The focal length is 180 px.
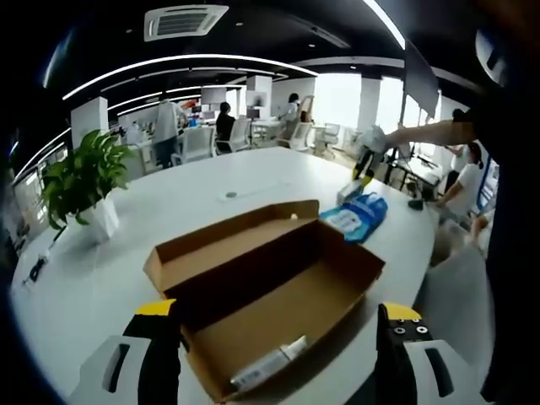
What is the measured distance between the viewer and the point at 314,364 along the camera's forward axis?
7.53 inches

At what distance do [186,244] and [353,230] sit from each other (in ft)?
1.26

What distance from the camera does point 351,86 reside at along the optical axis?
3497mm

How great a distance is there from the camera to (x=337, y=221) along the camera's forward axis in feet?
1.41

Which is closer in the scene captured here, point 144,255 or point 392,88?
point 144,255

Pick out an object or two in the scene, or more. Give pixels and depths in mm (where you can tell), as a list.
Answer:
- shoe box [270,287]: 305 mm
- potted plant [80,181]
- wipes pack [353,216]: 453 mm

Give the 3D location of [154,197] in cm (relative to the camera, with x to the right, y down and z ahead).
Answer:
(-49.2, -9.2, 57.4)

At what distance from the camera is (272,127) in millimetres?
3060

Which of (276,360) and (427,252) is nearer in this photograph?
(276,360)

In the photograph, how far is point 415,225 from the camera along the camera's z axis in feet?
1.63

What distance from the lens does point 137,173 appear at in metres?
2.22

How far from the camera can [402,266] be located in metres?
0.35

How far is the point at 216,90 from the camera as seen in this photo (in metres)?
2.46

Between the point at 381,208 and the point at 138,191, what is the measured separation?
987 millimetres

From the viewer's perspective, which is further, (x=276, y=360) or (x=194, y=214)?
(x=194, y=214)

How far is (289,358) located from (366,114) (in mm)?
5028

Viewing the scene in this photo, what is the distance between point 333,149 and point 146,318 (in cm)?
517.3

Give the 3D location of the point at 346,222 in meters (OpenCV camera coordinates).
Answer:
(0.169, 0.003, 0.429)
